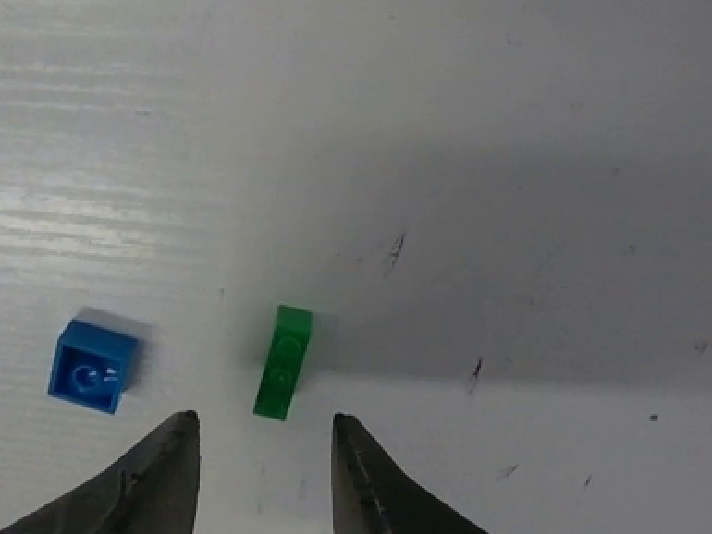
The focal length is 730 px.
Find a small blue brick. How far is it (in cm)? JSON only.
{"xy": [95, 355], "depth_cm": 16.4}
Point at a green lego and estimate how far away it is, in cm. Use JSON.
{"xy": [293, 335], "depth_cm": 15.9}
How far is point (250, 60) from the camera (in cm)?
13.6
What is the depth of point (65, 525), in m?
0.088
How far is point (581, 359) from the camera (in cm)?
16.3
